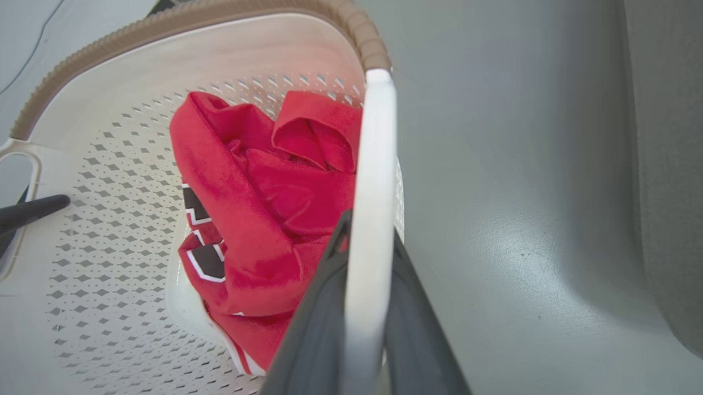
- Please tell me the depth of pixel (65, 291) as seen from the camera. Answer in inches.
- 8.8 inches
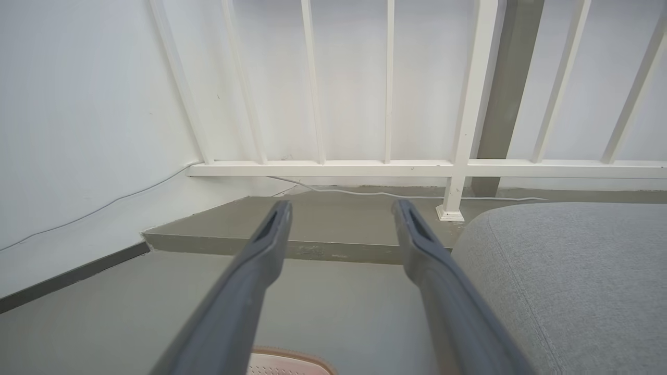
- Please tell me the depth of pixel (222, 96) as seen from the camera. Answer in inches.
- 32.4 inches
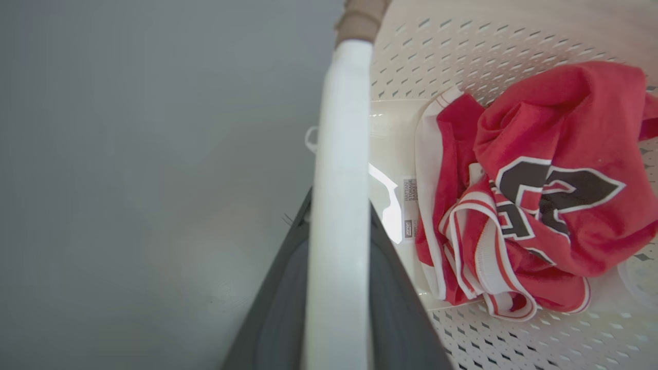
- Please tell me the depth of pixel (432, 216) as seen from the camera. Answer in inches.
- 7.3 inches
